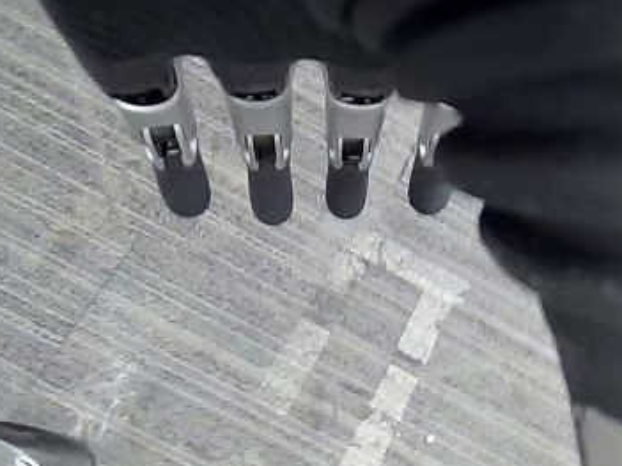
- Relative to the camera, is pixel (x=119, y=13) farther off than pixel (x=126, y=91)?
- Nope
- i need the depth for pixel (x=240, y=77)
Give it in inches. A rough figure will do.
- 6 inches.
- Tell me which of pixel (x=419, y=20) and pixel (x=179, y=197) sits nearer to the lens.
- Looks like pixel (x=419, y=20).
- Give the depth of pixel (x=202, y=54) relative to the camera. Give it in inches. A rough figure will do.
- 4 inches, roughly.
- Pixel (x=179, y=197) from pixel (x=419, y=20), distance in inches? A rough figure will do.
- Roughly 5 inches.
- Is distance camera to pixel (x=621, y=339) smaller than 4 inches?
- Yep
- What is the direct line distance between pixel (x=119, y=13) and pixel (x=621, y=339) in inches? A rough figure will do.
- Approximately 3 inches.
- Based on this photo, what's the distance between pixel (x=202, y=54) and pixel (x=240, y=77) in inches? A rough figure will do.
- 2 inches
